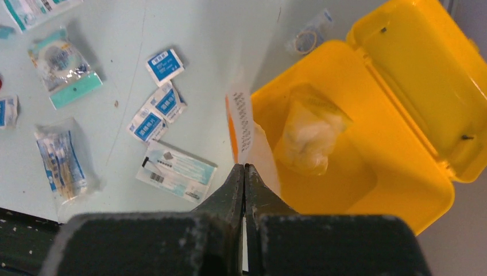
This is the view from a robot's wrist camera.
The range from the camera to the packet at (70, 80) is 35 cm.
A gripper closing on the packet at (70, 80) needs an opening of about 7 cm.
